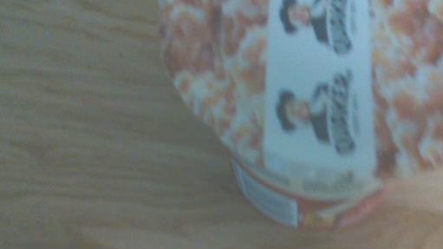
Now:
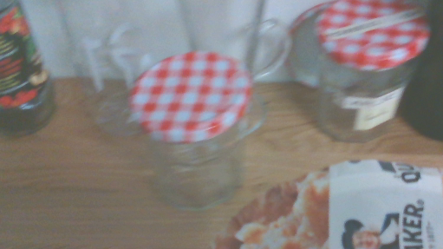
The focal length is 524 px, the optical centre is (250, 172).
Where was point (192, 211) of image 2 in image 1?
out of view
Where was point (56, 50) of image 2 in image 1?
out of view
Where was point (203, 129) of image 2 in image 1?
out of view
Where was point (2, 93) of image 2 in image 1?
out of view
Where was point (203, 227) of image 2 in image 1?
out of view
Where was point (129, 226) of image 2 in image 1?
out of view
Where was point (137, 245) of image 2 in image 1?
out of view
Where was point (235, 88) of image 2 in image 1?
out of view
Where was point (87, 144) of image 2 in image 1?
out of view
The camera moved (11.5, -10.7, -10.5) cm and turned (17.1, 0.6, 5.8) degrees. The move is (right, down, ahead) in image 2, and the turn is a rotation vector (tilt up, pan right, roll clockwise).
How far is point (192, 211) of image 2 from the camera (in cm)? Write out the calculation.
Match in image 1: out of view, so can't triangulate
Depth: about 42.1 cm
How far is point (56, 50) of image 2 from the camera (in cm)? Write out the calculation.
Match in image 1: out of view, so can't triangulate
Depth: about 51.8 cm
